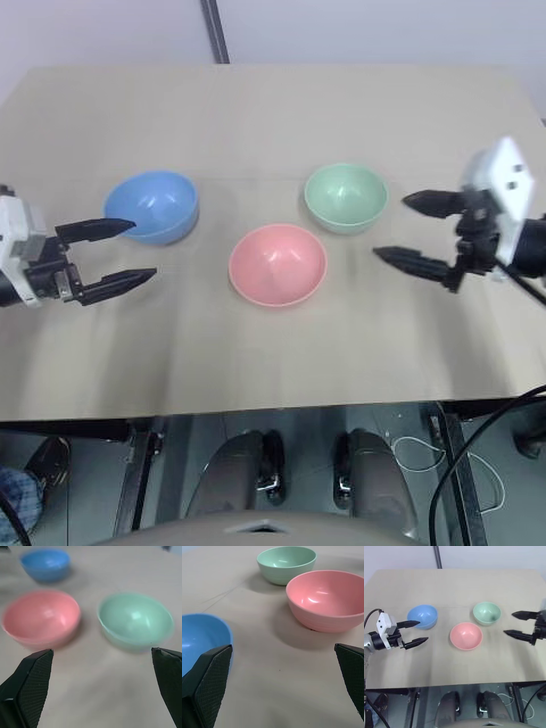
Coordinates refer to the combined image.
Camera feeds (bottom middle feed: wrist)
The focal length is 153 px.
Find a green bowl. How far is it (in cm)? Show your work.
Location: (286, 563)
Edge pixels: (262, 573), (314, 552)
Size in pixels = sqrt((314 - 262)**2 + (573 - 552)**2) = 56 px
Real size ~ 12.6 cm
Depth = focal length * real size / size in pixels = 153 * 12.6 / 56 = 34.4 cm
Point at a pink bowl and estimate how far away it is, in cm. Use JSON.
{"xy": [333, 600], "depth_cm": 26.9}
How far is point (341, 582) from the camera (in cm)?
26.1
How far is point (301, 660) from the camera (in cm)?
20.9
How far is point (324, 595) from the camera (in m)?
0.278
